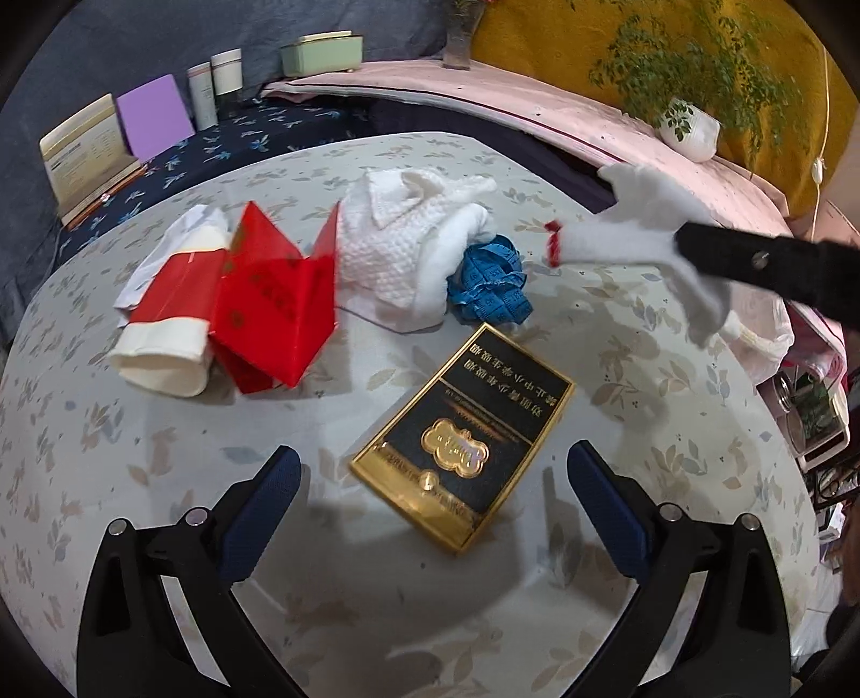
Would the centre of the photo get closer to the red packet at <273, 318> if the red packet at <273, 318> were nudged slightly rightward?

yes

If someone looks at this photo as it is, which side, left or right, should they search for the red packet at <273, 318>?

left

